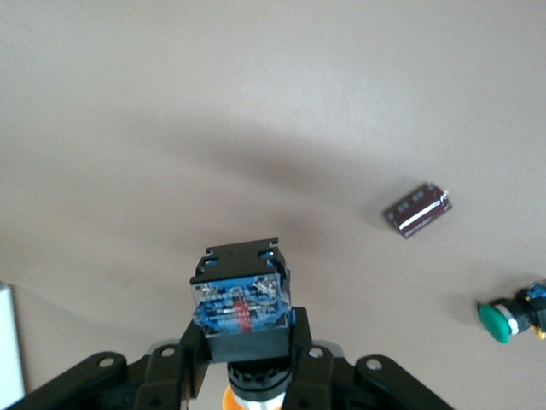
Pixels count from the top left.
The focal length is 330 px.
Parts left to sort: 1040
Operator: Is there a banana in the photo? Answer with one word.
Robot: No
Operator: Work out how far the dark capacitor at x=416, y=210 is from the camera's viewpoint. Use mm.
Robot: 298 millimetres
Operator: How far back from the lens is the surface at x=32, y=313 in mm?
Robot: 382 millimetres
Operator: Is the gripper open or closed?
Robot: The gripper is closed around a clear and blue relay-like part.
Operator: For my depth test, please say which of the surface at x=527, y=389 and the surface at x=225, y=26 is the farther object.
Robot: The surface at x=527, y=389
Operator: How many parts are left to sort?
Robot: 1040 parts
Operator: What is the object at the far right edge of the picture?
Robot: A green push button
